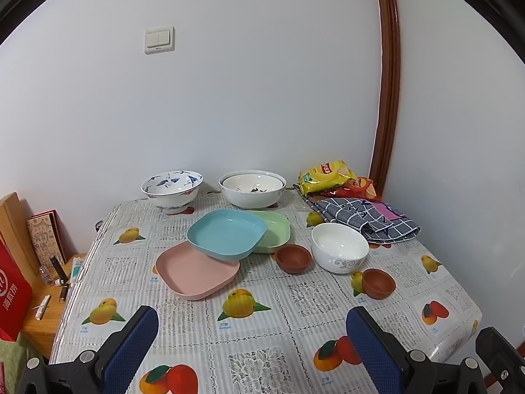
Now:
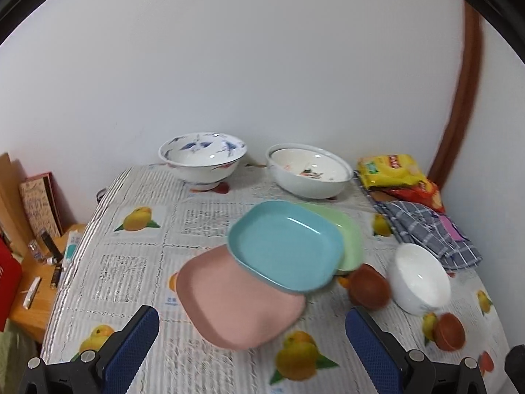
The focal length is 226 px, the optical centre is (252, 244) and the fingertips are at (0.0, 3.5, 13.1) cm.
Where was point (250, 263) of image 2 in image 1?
[202, 245]
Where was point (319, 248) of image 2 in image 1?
[250, 234]
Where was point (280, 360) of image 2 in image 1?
[226, 306]
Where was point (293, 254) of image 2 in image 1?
[232, 239]
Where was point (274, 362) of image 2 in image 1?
[222, 307]
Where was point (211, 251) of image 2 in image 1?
[178, 245]
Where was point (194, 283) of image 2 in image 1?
[168, 265]
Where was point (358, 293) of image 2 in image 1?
[286, 262]
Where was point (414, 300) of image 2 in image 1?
[331, 260]
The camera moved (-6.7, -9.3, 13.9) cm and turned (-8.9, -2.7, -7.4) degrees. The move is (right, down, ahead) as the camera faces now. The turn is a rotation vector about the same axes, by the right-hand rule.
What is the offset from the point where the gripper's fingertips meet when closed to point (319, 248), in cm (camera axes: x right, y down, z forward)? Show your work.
In image 1: (250, 234)
Lens distortion: small
Without the rotation = (250, 234) rotated by (8.9, 2.7, 7.4) degrees = (264, 199)
Disparity in x = 264 − 319 = -55 px
Pixels from centre = 264 − 252 = 12 px
Depth = (focal length × move right − pixels from centre × move ahead) / disparity = (226 × (-6.7) − 12 × 13.9) / (-55) = (-1514.2 − 166.8) / (-55) = -1681 / (-55) = 30.6 cm
Right of the camera ≈ 9.3 cm
Down from the camera ≈ 0.6 cm
From the fingertips = (right, down, depth) − fingertips = (9.3, 0.6, 30.6) − (0.0, 3.5, 13.1) = (9.3, -2.9, 17.5) cm
Would closing now pinch that exact spot? no
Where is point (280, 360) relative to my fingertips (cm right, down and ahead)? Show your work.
In image 1: (226, 306)
Lens distortion: too large to triangulate
Depth ≈ 23.2 cm
Right of the camera ≈ 3.1 cm
Down from the camera ≈ 13.3 cm
From the fingertips = (right, down, depth) − fingertips = (3.1, 13.3, 23.2) − (0.0, 3.5, 13.1) = (3.1, 9.8, 10.1) cm
Would closing now pinch that exact spot? no
